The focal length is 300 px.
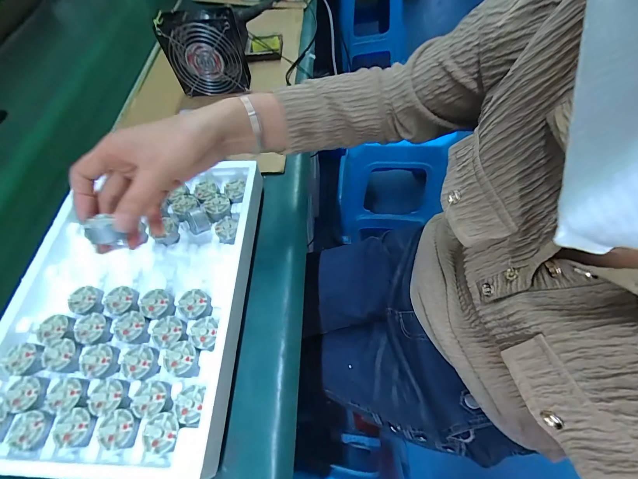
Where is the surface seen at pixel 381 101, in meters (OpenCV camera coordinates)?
(0.074, -0.162, 0.348)

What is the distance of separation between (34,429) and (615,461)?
0.447 metres

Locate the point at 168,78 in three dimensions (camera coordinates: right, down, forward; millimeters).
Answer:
(-337, -360, 661)

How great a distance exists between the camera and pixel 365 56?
1611mm

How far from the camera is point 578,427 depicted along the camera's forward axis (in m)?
0.193

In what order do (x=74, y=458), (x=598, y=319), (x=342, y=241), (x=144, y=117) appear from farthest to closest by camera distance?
(x=342, y=241) > (x=144, y=117) > (x=74, y=458) > (x=598, y=319)

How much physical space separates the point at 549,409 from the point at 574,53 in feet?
0.781

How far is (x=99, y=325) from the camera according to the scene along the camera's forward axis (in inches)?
12.22

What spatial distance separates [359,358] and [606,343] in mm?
330

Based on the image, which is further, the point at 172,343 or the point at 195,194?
the point at 195,194

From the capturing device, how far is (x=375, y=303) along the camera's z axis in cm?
47.3

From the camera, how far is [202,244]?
37.4 cm

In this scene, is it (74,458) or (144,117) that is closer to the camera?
(74,458)

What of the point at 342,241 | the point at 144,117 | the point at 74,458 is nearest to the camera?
the point at 74,458

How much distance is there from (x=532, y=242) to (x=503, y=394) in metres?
0.178

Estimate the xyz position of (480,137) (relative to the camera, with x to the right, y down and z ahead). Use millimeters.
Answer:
(134, -85, 245)

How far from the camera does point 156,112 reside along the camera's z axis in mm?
759

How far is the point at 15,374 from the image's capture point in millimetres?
298

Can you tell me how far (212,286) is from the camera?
343mm

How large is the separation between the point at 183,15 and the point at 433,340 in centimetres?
58.3

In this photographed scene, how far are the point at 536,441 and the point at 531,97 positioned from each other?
35.5 cm

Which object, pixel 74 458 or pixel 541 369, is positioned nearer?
pixel 541 369

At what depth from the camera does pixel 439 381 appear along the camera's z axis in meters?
0.369
